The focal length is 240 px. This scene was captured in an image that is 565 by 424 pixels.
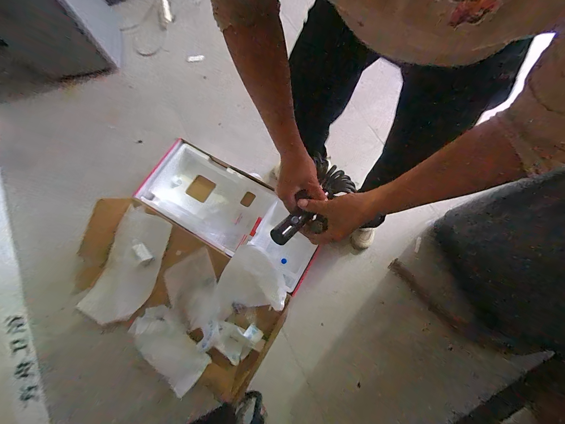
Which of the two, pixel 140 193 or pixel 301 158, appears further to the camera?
pixel 140 193

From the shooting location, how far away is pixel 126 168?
1.083 m

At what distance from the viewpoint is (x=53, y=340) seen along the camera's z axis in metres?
0.775

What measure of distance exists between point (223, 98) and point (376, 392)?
148.4 centimetres

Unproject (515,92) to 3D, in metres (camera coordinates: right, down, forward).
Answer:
(0.402, -0.206, 0.415)

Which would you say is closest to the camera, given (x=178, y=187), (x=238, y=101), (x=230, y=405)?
(x=230, y=405)

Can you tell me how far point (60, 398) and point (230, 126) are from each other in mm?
1294

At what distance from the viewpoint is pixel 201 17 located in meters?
1.251

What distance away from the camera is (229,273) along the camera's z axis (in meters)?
0.839

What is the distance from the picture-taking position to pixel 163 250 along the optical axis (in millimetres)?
897

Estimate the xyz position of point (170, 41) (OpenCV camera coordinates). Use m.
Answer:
(-0.567, -0.861, 1.212)

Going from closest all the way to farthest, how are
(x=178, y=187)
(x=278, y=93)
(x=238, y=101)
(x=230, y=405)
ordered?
(x=278, y=93), (x=230, y=405), (x=178, y=187), (x=238, y=101)

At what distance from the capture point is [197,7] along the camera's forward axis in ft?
4.109

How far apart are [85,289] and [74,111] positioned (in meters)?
0.759

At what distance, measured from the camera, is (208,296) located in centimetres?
81.7

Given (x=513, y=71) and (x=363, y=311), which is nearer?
(x=513, y=71)

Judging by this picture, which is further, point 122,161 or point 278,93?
point 122,161

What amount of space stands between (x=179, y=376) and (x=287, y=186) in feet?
2.413

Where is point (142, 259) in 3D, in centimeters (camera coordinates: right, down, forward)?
(-49.5, 16.8, 84.8)

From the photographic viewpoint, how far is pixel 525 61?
0.395 metres

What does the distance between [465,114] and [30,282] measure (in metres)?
1.390

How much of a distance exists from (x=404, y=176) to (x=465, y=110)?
268 mm

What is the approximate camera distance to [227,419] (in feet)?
2.345
